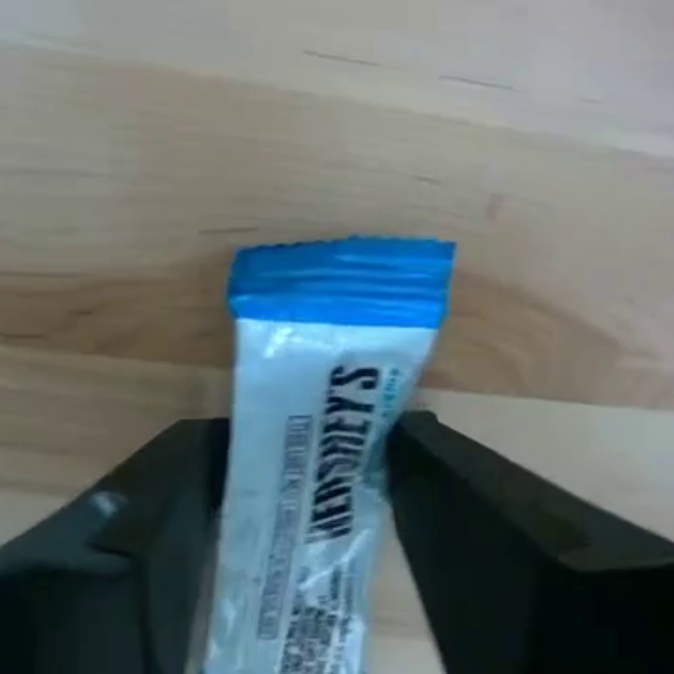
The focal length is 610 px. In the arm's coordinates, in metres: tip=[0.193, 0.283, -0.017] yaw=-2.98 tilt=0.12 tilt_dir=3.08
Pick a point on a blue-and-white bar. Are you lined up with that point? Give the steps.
Blue-and-white bar: pixel (319, 450)
Going straight down, the gripper lands at: (314, 437)
Gap right in the picture ≈ -0.004 m
Gap up in the picture ≈ 0.011 m (measured parallel to the ground, though from here the point appears below the landing spot)
Picture right, in the arm's axes = (cos(yaw), sin(yaw)) = (cos(-2.98), sin(-2.98)) = (-0.987, -0.161)
Picture up, in the arm's axes = (-sin(yaw), cos(yaw)) = (0.161, -0.987)
Move = gap right * picture right + gap up * picture up = -0.004 * (-0.987, -0.161) + 0.011 * (0.161, -0.987) = (0.006, -0.010) m
New position = tip + move = (0.193, 0.283) + (0.006, -0.010) = (0.199, 0.273) m
Distance to move = sqrt(0.006^2 + (-0.010)^2) = 0.012 m
Lined up (within 0.02 m)? 0.012 < 0.02, so yes
